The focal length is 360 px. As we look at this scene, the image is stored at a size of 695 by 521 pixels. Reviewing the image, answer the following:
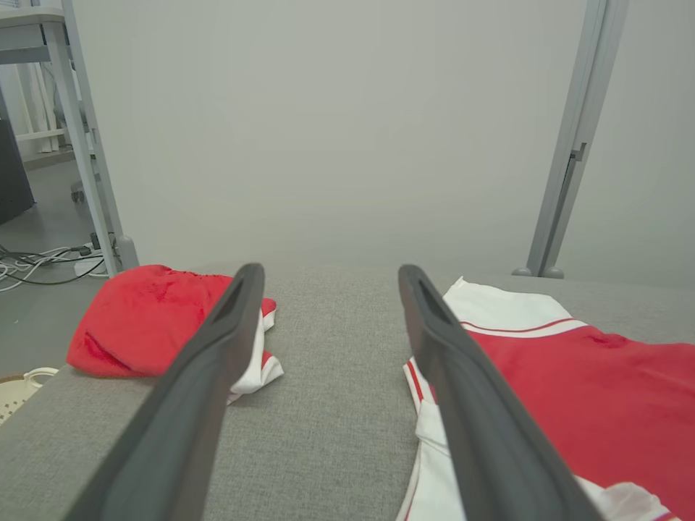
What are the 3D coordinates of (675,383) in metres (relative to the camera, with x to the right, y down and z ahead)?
(0.258, 0.097, 0.271)

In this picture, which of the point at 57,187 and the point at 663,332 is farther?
the point at 57,187

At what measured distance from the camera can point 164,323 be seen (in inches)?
12.39

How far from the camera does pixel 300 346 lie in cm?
33.3

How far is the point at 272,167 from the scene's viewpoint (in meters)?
0.741

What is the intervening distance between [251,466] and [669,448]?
279 mm

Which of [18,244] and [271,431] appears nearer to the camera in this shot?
[271,431]

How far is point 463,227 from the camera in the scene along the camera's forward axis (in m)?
0.733

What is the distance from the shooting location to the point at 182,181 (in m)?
0.790

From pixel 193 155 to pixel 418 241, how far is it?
1.724ft

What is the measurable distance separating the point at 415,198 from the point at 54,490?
0.663m

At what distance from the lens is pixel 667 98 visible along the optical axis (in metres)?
0.590

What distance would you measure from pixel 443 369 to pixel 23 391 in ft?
2.539

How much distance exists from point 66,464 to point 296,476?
0.159 m

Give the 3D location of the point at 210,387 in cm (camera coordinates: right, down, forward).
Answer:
(-2.6, 2.5, 6.8)

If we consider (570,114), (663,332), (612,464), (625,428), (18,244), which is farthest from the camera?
(18,244)

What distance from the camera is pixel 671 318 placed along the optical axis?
1.227 ft

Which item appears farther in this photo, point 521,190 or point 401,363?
point 521,190

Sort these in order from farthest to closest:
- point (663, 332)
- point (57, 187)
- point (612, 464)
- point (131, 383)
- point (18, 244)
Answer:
point (57, 187), point (18, 244), point (663, 332), point (131, 383), point (612, 464)

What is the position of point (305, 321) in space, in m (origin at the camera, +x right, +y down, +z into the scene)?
(-0.043, 0.064, 0.368)

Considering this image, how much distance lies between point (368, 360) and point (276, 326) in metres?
0.106

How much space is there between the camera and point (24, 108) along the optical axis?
2.579 metres

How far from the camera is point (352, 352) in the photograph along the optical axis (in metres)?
0.325
